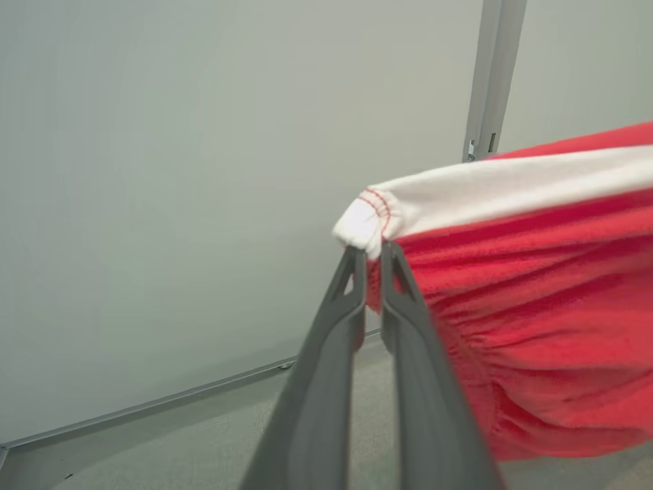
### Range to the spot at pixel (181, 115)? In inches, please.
Approximately 16.0 in

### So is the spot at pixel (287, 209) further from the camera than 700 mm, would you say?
No

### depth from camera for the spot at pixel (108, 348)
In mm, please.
Approximately 601 mm

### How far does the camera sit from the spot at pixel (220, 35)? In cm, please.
Approximately 36.5 cm

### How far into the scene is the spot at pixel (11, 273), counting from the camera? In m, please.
Approximately 0.486 m

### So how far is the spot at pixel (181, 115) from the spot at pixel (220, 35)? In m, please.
Approximately 0.102 m

